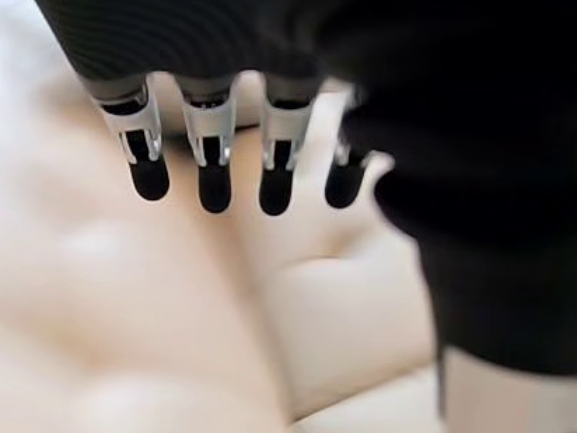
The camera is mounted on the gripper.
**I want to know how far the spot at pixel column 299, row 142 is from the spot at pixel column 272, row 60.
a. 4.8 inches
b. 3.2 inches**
b

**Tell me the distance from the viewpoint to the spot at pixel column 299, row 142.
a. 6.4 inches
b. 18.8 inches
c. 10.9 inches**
a

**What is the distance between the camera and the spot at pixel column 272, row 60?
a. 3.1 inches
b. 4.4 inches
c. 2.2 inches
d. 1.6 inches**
a

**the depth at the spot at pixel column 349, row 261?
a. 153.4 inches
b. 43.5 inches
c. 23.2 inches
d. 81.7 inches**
c

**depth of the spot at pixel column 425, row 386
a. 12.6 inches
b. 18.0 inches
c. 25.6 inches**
b

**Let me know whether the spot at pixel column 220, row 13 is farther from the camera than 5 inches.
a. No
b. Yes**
a

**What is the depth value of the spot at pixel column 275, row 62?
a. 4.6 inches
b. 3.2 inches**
b

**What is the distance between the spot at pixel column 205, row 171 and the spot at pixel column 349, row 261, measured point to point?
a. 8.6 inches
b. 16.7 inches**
b

